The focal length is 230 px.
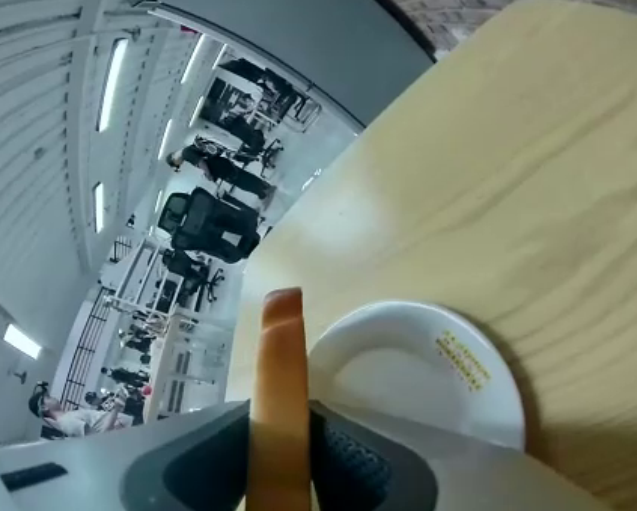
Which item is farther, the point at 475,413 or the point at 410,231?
the point at 410,231

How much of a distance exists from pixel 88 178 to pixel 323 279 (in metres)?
4.653

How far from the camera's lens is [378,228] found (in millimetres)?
204

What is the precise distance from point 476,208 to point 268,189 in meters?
3.760

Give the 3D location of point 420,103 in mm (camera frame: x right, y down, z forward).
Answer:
(118, -172, 236)

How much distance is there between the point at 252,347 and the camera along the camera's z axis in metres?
0.286

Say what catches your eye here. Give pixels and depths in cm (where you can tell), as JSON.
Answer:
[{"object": "bread", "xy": [279, 361]}, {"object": "plate", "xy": [429, 370], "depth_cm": 10.7}]

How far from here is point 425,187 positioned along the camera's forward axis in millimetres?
182

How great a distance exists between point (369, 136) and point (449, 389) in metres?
0.294

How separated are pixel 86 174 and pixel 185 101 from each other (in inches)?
115.30

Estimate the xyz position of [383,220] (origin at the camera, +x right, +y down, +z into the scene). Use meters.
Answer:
(0.057, -0.031, 0.204)

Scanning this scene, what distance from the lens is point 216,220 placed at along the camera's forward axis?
1.814m

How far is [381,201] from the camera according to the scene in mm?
217

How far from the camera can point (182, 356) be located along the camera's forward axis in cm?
352.5

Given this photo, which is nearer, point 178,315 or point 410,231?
point 410,231

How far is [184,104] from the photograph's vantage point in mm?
4361

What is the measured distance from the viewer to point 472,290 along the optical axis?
119mm

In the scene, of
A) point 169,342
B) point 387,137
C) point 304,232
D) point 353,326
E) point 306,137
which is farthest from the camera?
point 306,137
